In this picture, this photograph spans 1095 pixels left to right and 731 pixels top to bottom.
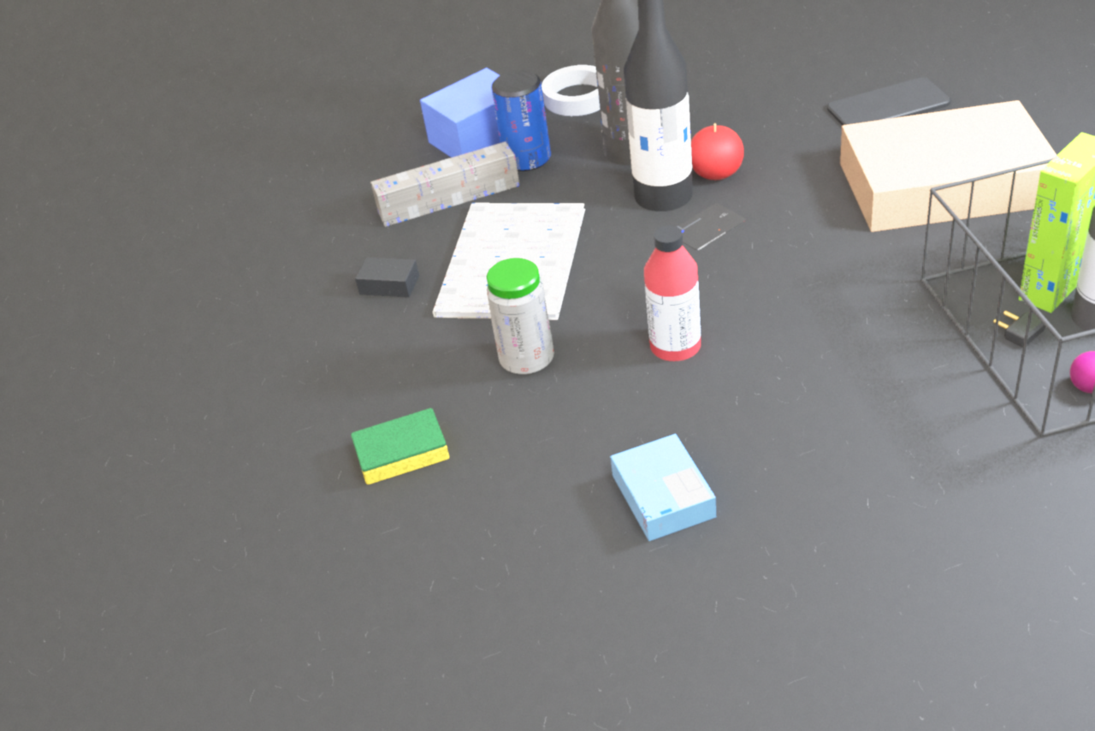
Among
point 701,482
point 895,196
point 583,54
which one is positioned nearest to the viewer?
point 701,482

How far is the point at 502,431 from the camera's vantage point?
137.7 cm

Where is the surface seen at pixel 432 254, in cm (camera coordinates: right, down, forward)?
(-14.7, -14.1, 162.9)

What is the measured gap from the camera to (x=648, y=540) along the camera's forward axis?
1240 mm

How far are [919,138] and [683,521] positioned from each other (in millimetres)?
649

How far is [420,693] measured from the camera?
1143mm

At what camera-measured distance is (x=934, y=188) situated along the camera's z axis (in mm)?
1391

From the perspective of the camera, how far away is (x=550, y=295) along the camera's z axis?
5.002 feet

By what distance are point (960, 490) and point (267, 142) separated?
1.129m

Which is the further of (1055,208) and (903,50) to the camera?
(903,50)

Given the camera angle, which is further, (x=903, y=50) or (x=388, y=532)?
(x=903, y=50)

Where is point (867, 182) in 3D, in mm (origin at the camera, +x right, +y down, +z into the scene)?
(386, -220, 1541)

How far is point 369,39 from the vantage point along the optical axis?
2086 millimetres

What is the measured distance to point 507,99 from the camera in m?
1.669

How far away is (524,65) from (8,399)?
90.4 cm

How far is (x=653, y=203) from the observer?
1.635 m

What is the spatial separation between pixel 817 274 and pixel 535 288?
1.187 feet
